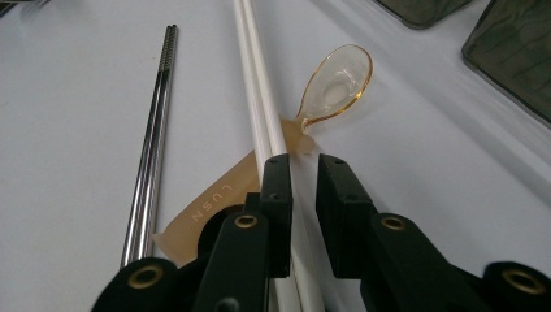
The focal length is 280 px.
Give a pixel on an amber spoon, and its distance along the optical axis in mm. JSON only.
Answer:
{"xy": [337, 85], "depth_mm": 150}

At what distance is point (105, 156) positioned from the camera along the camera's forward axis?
0.495ft

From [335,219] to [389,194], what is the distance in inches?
2.29

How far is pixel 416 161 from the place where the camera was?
128 millimetres

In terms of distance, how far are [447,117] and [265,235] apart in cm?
11.8

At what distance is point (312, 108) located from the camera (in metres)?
0.14

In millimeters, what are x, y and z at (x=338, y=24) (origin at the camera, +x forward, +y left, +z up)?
(171, -39, 81)

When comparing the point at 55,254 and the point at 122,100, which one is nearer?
the point at 55,254

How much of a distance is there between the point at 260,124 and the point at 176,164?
4.9 centimetres

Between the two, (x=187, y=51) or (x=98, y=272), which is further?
(x=187, y=51)

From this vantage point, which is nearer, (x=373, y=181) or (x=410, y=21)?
(x=373, y=181)

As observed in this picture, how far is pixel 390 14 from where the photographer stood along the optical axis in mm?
169

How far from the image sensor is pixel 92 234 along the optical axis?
5.21 inches

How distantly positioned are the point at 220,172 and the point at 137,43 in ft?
0.38

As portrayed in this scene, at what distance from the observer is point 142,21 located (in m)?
0.20

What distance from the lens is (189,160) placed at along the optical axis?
14.3 centimetres

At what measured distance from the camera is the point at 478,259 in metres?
0.11

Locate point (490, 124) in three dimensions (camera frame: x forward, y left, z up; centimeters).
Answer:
(13.1, -10.1, 1.5)
